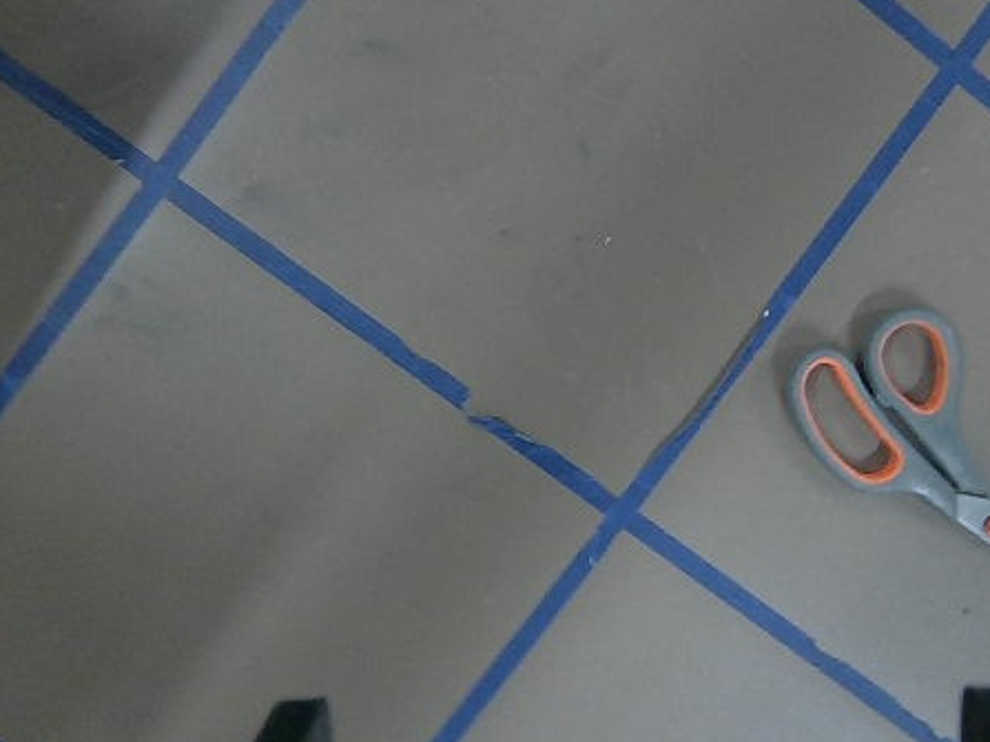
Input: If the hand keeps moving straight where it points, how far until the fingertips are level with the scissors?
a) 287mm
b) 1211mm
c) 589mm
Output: a
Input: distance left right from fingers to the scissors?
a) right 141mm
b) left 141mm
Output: a
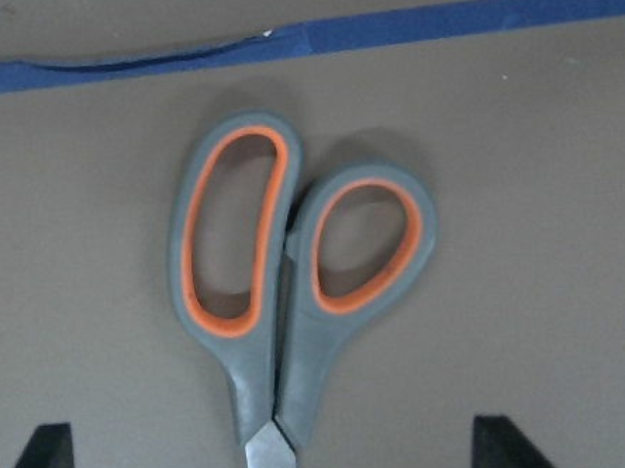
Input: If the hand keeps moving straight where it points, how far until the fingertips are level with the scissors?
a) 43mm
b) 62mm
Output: a
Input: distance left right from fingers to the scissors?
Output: Right 5mm.
